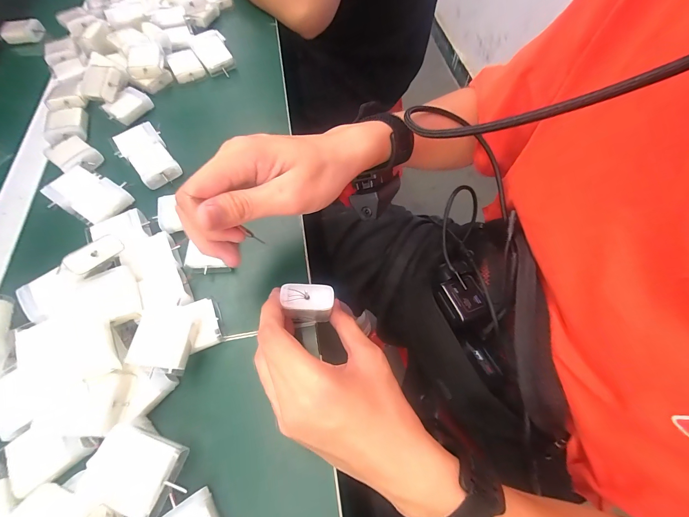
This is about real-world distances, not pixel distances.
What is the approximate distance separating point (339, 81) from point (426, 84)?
4.361 ft

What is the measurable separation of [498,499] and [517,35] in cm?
173.4

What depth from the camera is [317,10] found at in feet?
1.606

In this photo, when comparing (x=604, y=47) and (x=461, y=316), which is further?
(x=461, y=316)

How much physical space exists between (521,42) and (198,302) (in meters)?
1.708

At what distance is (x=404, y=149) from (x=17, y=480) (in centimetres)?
38.4

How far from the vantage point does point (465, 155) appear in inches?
14.79

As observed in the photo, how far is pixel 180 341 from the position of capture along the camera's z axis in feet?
0.790

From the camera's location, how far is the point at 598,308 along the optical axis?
238mm

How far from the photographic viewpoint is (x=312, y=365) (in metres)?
0.186

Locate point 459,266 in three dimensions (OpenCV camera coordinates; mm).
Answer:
(146, 10, 380)

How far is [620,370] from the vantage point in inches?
8.98

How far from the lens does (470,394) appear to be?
0.357 meters

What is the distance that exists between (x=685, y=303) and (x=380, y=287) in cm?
34.6

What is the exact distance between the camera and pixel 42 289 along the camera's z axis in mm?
271

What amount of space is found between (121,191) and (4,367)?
18.5 centimetres

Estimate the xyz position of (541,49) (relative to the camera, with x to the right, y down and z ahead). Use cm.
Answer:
(17.3, -18.4, 26.3)

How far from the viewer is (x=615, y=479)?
0.256 meters

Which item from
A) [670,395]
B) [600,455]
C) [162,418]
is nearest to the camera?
[670,395]

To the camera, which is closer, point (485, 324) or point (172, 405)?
point (172, 405)

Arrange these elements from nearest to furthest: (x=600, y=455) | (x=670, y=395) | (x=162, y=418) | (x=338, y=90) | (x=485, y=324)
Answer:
1. (x=670, y=395)
2. (x=162, y=418)
3. (x=600, y=455)
4. (x=485, y=324)
5. (x=338, y=90)

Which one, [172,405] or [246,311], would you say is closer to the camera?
[172,405]

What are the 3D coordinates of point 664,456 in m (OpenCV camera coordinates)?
(0.227, 0.140, 0.213)
